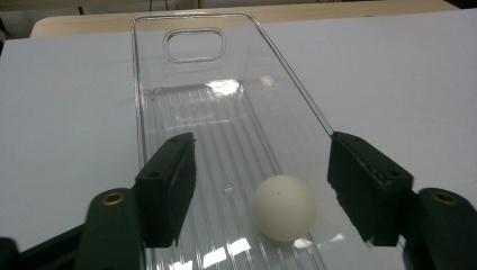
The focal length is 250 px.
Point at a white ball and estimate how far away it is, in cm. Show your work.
Location: (284, 206)
Endpoints: (284, 176), (284, 241)
Span in the image = 241 - 176 = 65 px
Actual span: about 3.9 cm
Depth = focal length * actual span / span in the image = 250 * 3.9 / 65 = 15.0 cm
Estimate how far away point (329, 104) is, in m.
0.259
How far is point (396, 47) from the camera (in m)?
0.348
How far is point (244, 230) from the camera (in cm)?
16.9
